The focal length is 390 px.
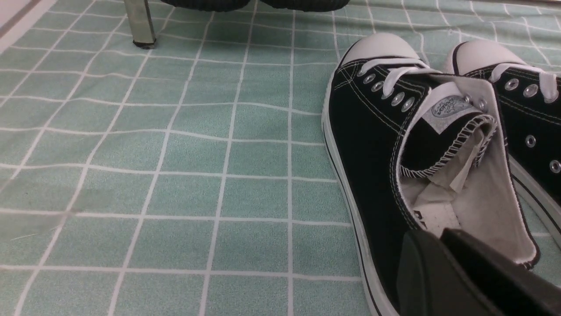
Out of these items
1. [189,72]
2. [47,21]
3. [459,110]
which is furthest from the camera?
[47,21]

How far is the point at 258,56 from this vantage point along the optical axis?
0.43m

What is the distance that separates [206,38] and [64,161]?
22.1 centimetres

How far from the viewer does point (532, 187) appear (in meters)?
0.29

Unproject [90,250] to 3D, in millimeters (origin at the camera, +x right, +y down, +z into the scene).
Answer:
(-118, 54, 244)

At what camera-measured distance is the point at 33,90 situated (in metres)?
0.36

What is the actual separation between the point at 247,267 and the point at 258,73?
0.23 meters

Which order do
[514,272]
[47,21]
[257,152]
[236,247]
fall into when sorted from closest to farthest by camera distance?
[514,272]
[236,247]
[257,152]
[47,21]

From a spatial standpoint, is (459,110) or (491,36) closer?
(459,110)

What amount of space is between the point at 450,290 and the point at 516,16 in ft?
1.97

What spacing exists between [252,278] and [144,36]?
29.5cm

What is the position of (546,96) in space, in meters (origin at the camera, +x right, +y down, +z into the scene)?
(0.180, -0.046, 0.272)

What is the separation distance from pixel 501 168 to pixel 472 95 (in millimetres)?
46

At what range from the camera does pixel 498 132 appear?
8.47 inches

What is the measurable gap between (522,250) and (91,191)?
264mm

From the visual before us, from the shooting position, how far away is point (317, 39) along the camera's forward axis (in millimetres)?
466

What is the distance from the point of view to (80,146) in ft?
1.02

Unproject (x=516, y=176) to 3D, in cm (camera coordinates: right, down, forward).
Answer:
(17.6, 1.0, 30.1)

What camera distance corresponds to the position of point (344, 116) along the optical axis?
29.2 cm

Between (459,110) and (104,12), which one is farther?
(104,12)

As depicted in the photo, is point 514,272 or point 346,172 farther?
point 346,172

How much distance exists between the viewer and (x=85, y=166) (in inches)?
11.64

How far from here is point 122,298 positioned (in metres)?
0.22
